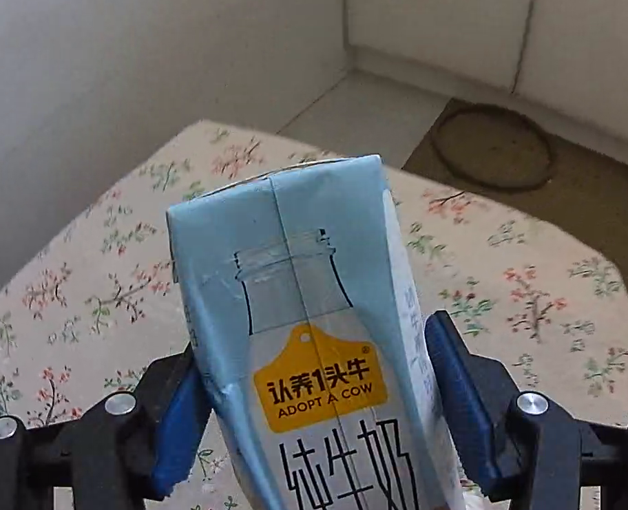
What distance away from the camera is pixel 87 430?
70 mm

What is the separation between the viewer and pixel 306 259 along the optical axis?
0.088m

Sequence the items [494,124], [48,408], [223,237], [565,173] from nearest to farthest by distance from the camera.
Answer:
[223,237] → [48,408] → [565,173] → [494,124]

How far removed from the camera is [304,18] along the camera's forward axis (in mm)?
736

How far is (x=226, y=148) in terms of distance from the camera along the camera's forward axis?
0.409 meters

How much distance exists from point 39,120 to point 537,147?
85.8 cm

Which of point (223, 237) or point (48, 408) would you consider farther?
point (48, 408)

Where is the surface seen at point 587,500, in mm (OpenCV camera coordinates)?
(171, 163, 196)

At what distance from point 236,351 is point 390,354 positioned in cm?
3.3

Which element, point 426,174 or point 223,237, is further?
point 426,174

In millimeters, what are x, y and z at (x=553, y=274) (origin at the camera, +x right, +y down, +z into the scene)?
(183, 19, 290)

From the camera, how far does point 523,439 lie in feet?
0.229

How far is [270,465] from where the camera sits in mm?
89

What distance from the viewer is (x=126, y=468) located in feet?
0.214

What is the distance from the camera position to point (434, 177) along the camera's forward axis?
0.738 metres

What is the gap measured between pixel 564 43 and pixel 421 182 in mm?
536

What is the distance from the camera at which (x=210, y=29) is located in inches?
22.43

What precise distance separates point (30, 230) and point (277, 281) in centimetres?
52.6

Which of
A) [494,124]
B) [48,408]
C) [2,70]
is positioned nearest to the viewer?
[48,408]

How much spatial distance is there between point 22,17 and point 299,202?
46.8cm

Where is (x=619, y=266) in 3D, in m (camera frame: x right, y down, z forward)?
(0.514, 0.032, 0.583)

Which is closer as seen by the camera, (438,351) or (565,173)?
(438,351)

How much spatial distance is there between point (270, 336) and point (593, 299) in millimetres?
293
